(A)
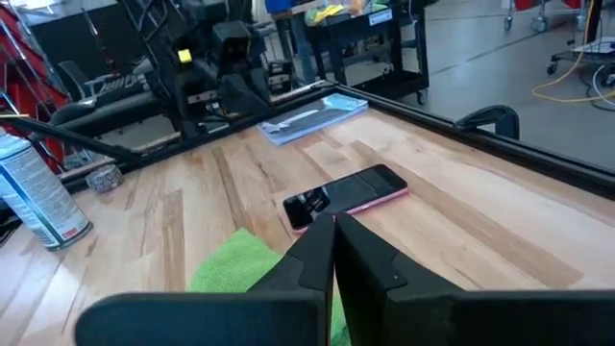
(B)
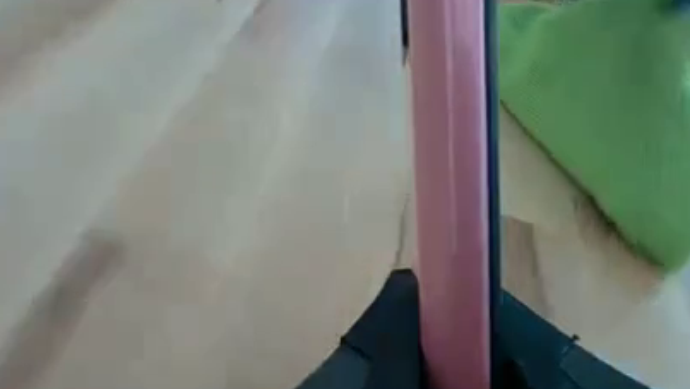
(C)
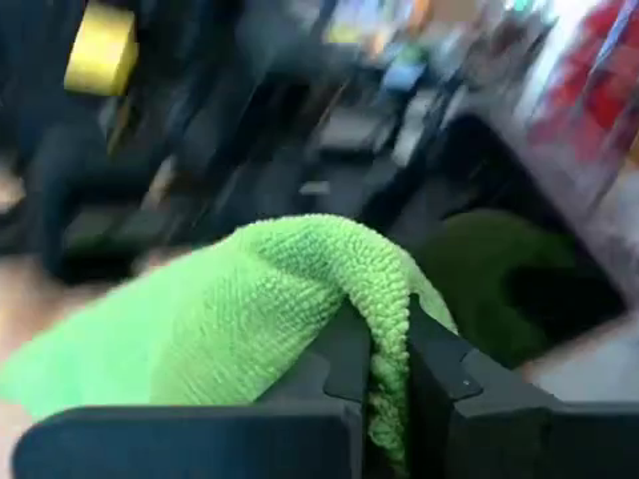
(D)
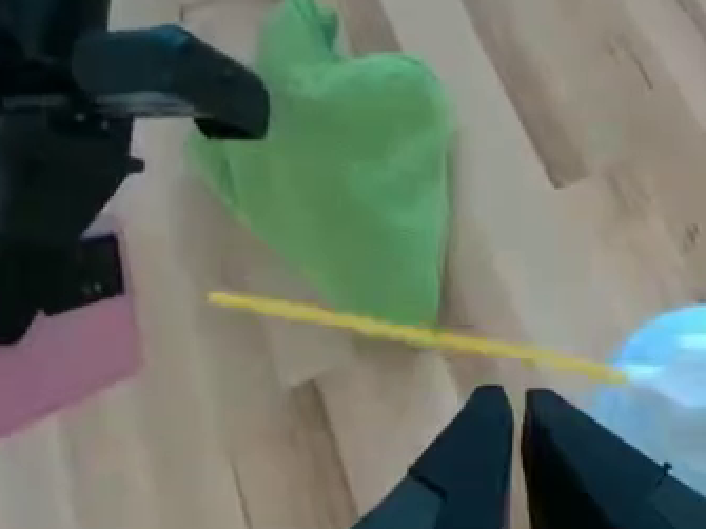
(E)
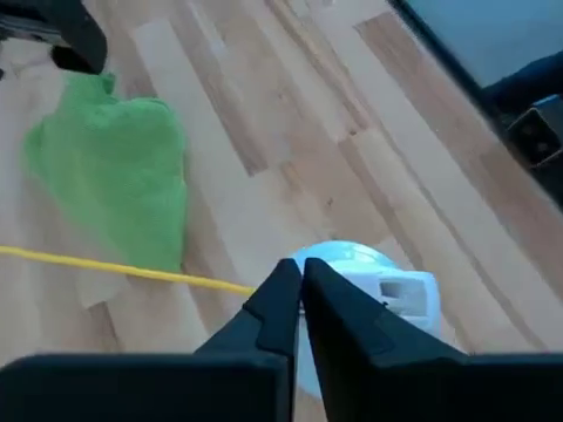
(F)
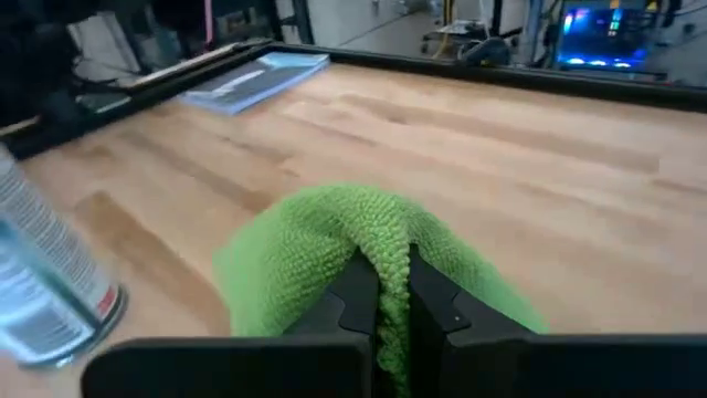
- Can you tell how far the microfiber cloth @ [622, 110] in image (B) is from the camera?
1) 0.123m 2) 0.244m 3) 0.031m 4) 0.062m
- 2
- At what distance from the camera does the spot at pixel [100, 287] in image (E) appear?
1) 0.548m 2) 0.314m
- 2
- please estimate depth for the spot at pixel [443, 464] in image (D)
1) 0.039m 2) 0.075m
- 2
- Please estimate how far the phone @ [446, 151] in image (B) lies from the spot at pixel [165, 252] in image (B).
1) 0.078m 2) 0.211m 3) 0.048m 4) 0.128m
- 4
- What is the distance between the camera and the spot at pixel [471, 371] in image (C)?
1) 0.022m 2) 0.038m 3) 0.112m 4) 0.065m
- 4
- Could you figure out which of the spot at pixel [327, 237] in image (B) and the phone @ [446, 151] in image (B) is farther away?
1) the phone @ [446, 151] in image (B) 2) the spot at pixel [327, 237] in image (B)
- 2
